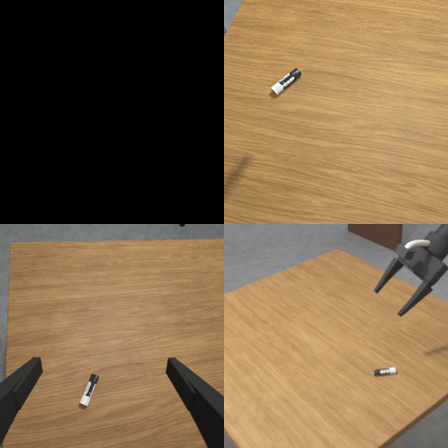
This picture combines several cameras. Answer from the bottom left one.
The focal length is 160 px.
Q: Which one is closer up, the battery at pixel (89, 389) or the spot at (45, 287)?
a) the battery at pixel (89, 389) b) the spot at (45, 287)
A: a
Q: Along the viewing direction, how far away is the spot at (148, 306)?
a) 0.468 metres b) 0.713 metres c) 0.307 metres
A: a
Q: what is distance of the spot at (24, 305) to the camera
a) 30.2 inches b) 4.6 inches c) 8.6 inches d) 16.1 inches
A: d
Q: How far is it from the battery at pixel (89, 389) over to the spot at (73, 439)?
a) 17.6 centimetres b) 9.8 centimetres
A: b
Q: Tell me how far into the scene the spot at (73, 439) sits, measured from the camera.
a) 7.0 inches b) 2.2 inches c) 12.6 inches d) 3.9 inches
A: c
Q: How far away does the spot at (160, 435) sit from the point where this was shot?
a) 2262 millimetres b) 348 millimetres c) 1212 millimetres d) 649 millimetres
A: b
